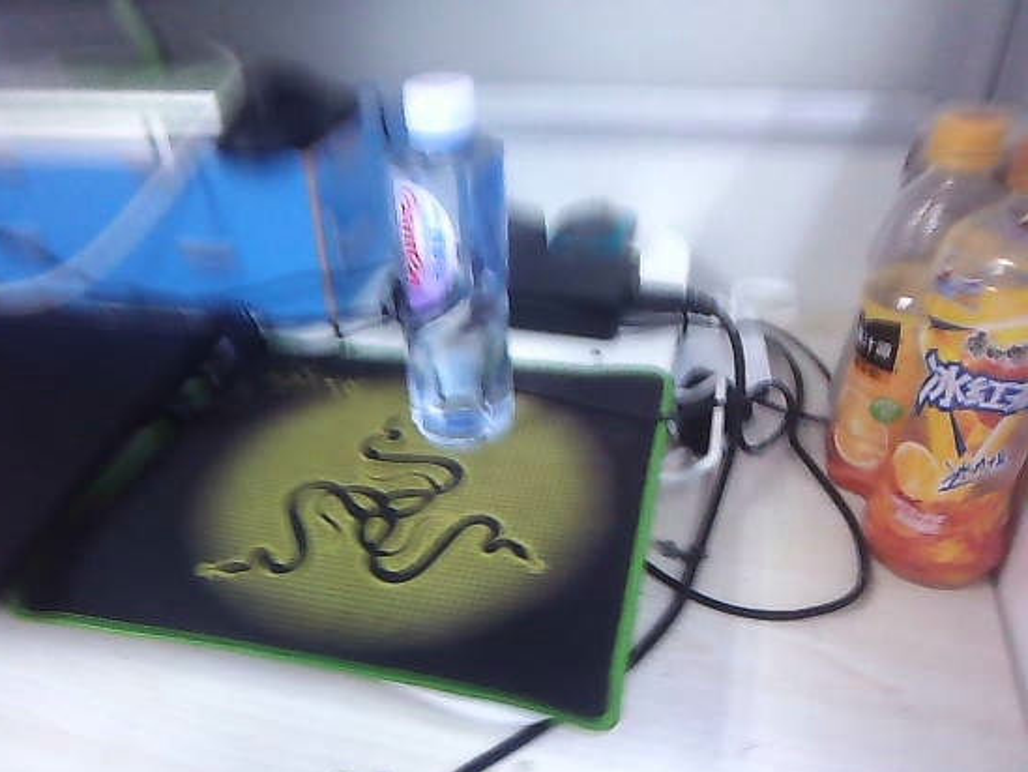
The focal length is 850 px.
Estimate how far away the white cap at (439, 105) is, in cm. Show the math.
Actual size ≈ 3.4 cm
Endpoints: (439, 74), (439, 147)
Apparent size = 147 − 74 = 73 px
Depth = focal length × actual size ÷ apparent size = 850 × 3.4 ÷ 73 = 39.6 cm
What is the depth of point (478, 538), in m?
0.40
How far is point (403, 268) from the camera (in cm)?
41.3
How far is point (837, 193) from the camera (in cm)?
62.9
